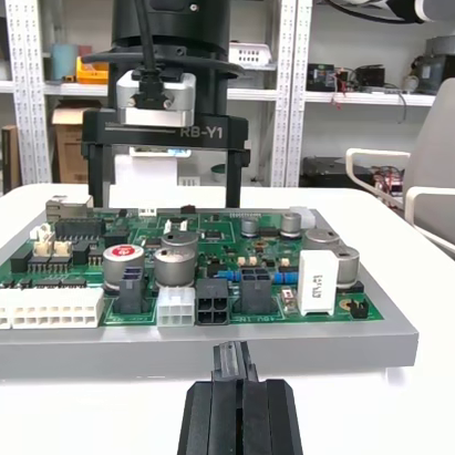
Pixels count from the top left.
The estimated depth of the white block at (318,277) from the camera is 19 cm.
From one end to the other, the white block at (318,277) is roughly 3 cm.
